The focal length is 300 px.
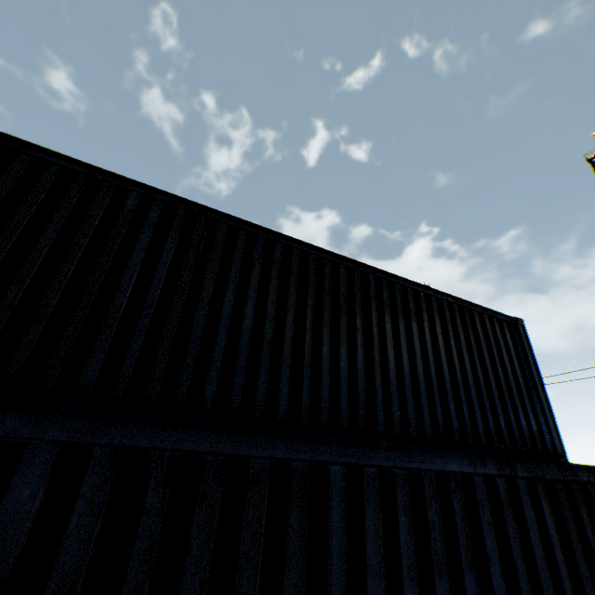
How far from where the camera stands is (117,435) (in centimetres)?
169

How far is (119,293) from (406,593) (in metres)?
3.71

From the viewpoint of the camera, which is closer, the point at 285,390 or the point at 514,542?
the point at 514,542

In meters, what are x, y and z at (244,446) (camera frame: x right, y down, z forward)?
(-0.35, 0.98, 1.95)

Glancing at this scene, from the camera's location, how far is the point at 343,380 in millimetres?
4184

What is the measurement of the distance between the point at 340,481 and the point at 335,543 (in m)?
0.35

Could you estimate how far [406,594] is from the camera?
2020 millimetres

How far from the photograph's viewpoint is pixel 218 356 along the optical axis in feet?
11.7

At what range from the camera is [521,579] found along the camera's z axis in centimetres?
245

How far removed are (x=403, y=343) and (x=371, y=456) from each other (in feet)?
9.76

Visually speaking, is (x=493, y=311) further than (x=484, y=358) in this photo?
Yes

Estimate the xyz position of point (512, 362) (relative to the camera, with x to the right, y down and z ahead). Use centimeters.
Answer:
(441, 132, 610)

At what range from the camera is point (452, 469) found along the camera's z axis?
2.59 meters

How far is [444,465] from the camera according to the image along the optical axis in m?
2.57

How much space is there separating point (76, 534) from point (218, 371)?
6.73 feet

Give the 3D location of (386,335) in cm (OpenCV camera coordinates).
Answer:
(146, 62, 489)

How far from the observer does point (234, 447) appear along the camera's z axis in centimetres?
192

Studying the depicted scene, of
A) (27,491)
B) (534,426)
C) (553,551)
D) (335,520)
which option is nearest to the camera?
(27,491)

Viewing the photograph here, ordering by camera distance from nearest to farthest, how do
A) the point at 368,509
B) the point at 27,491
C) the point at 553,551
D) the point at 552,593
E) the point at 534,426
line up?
1. the point at 27,491
2. the point at 368,509
3. the point at 552,593
4. the point at 553,551
5. the point at 534,426

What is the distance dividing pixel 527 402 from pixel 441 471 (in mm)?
4618

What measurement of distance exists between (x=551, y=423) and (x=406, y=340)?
11.6 feet

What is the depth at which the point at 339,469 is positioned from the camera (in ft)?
7.12

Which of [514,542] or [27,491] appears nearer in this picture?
[27,491]
